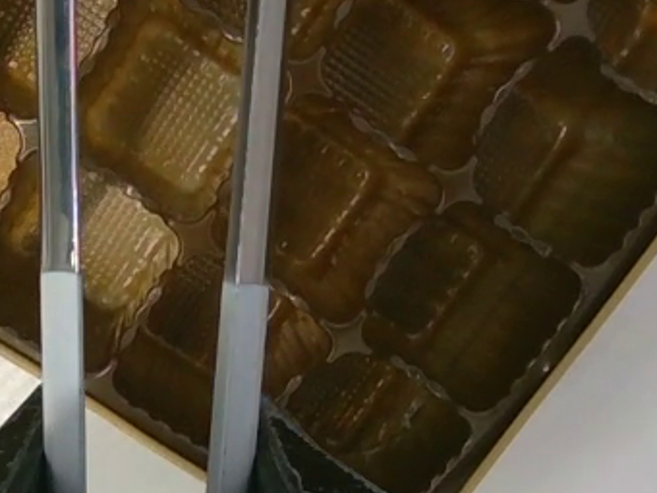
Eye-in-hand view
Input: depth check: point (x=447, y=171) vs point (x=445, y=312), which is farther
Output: point (x=445, y=312)
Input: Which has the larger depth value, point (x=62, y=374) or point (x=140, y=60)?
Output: point (x=140, y=60)
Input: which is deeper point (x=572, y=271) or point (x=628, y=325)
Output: point (x=628, y=325)
